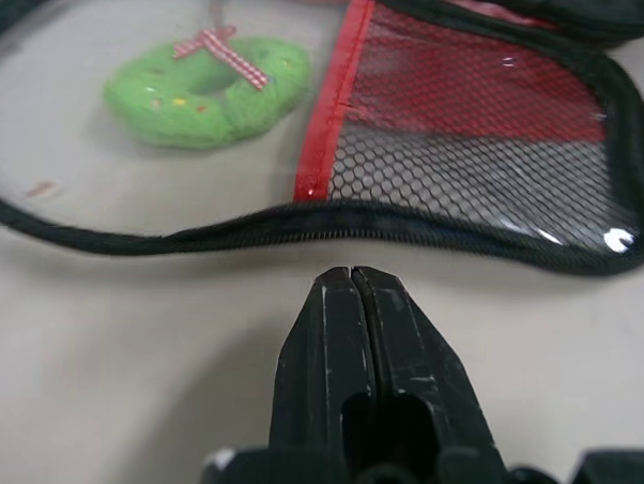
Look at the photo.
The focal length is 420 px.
What's the z-distance of the surface at (x=318, y=175) from the camera?
a. 13.6 centimetres b. 29.7 centimetres
Answer: a
Ranking the surface at (x=302, y=354) and the surface at (x=357, y=87) by distance from the camera, which comes out farther?
a. the surface at (x=302, y=354) b. the surface at (x=357, y=87)
Answer: b
From the camera's point of view, which is nearer: the surface at (x=325, y=352) or the surface at (x=586, y=228)?
a. the surface at (x=586, y=228) b. the surface at (x=325, y=352)
Answer: b
